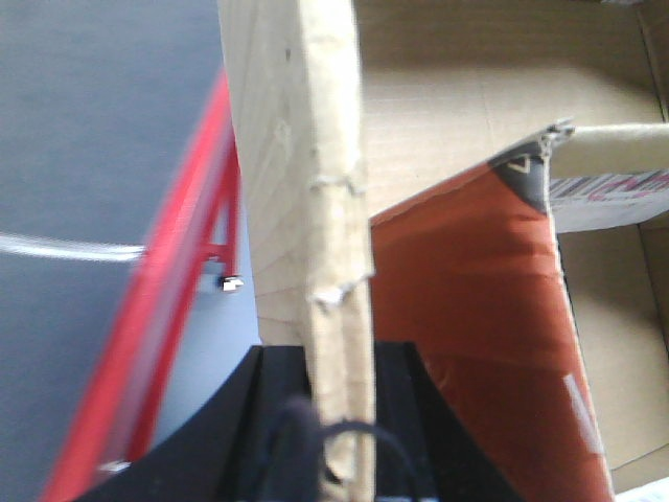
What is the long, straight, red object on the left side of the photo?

It appears to be a red bar or rail forming part of a frame.

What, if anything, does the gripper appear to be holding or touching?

The gripper's dark fingers appear to be on either side of the edge of a cardboard wall.

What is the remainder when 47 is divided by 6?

The remainder is 5.

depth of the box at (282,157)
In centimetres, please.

11.4 centimetres

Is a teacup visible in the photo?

No, there is none.

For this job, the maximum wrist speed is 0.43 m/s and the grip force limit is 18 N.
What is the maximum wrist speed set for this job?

0.43 m/s

